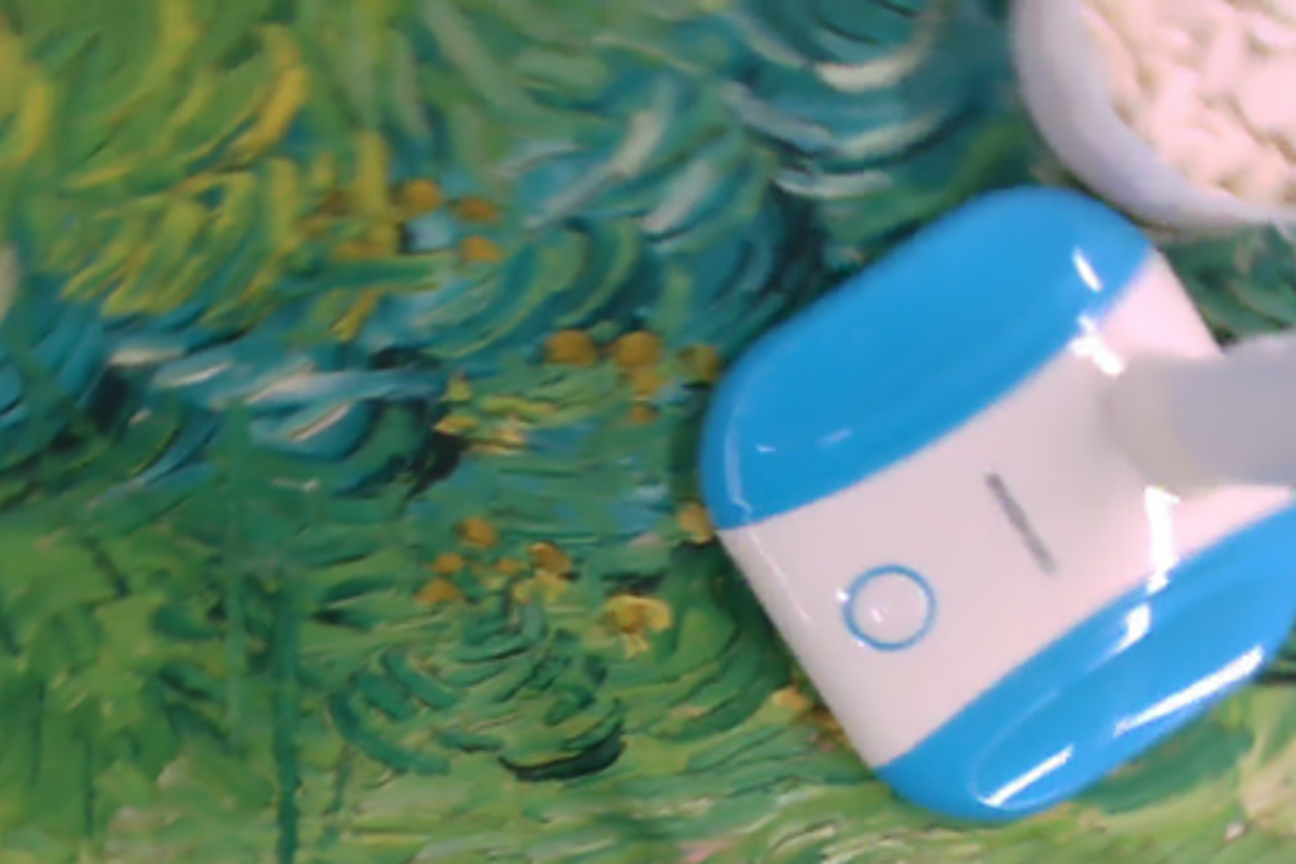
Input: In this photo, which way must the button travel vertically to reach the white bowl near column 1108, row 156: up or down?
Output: up
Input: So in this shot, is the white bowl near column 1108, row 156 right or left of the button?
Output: right
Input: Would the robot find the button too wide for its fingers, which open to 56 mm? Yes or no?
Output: no
